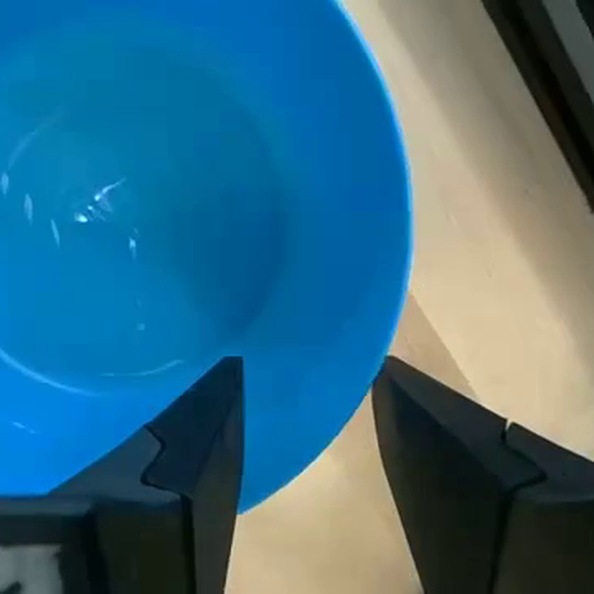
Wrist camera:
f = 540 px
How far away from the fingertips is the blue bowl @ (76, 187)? About 7.8 centimetres.
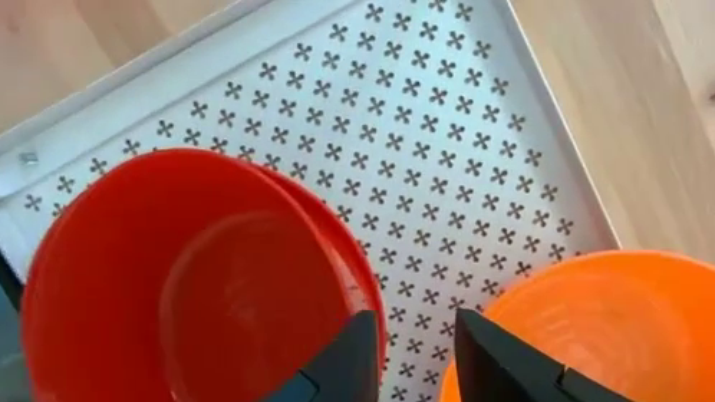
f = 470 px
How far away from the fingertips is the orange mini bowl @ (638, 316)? About 12.5 centimetres.
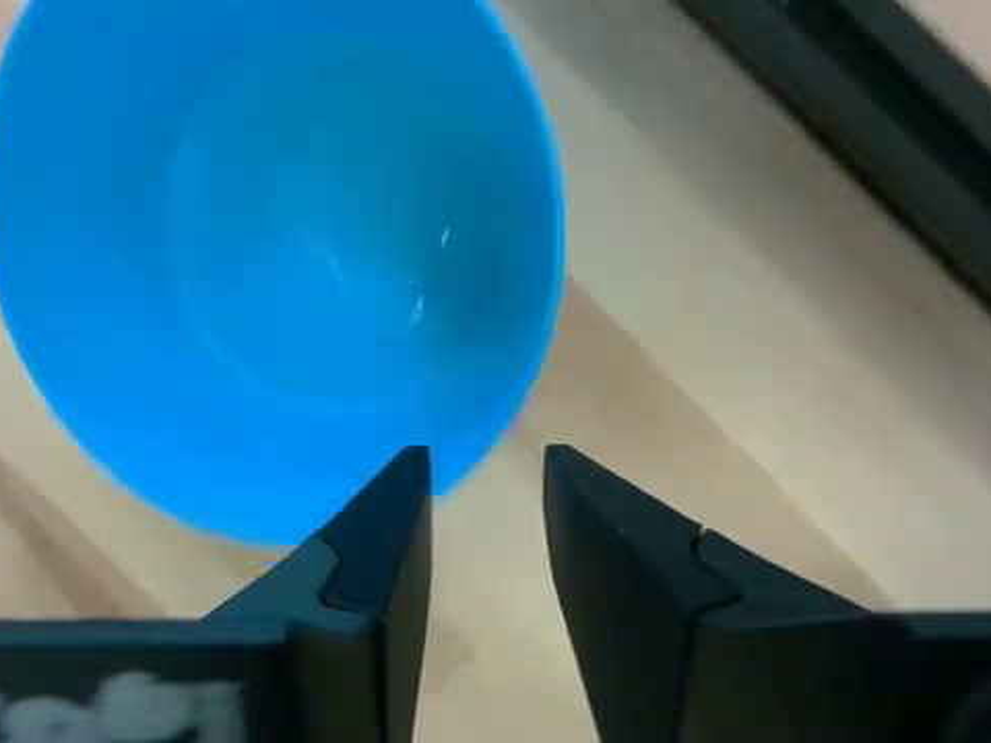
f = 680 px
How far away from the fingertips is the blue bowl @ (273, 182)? About 9.9 centimetres.
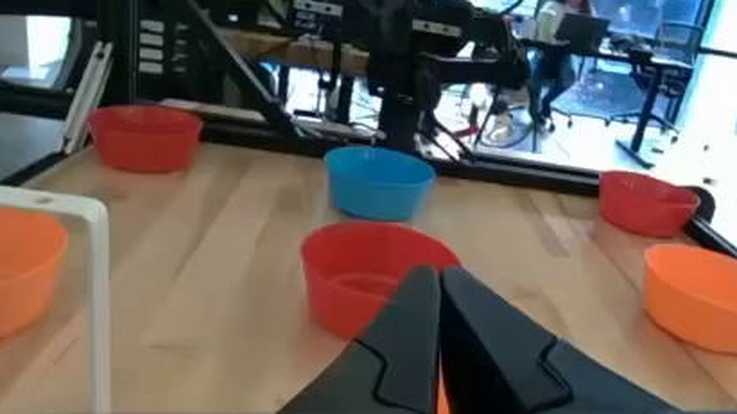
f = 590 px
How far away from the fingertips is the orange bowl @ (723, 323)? About 42.4 centimetres.
